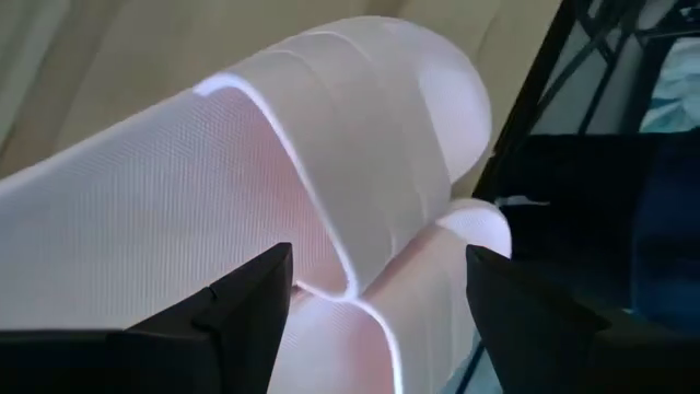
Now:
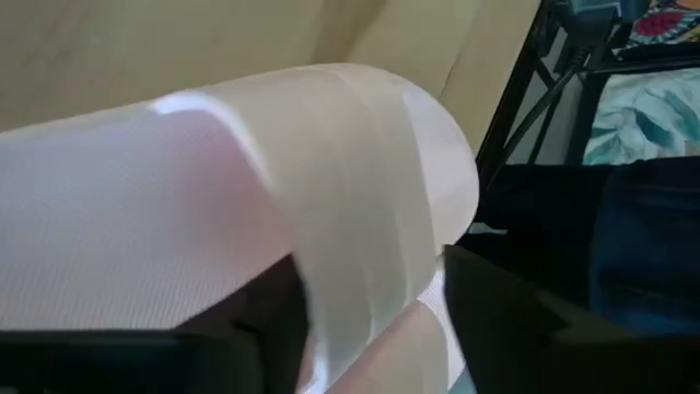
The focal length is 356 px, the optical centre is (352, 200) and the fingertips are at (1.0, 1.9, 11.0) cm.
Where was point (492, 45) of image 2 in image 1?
[529, 5]
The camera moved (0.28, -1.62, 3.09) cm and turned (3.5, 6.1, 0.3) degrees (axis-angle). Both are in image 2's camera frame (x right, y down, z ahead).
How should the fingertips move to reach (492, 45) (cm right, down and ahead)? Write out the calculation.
Match in image 1: (529, 5)
Lens distortion: small, but the point shifts too little to triangulate reliably
Depth by eye ≈ 21.2 cm
Right of the camera ≈ 8.5 cm
Down from the camera ≈ -9.3 cm
Offset = (right, down, depth) − fingertips = (8.5, -9.3, 21.2) − (1.0, 1.9, 11.0) = (7.5, -11.2, 10.2) cm
Would the fingertips close on that exact spot? no
